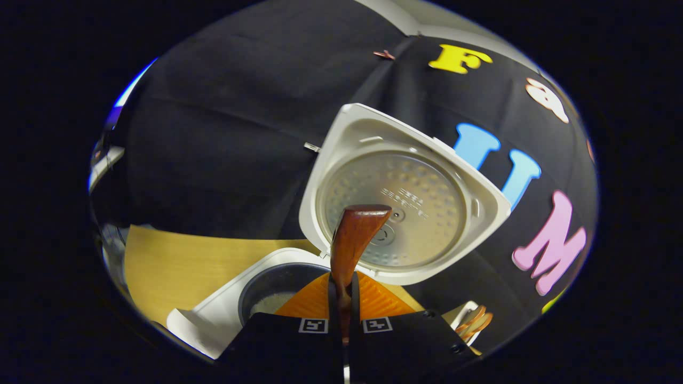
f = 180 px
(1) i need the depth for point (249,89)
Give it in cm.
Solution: 46.8
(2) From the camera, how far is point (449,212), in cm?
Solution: 17.0
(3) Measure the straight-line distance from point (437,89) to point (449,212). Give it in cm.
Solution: 56.9
